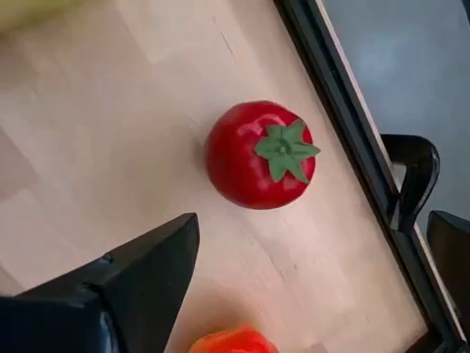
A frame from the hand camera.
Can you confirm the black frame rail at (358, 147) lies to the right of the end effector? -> Yes.
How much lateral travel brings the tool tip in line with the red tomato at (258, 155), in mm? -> 23mm left.
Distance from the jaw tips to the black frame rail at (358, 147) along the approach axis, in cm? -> 15.4cm.
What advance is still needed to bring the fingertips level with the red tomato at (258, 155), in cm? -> 7.8cm.
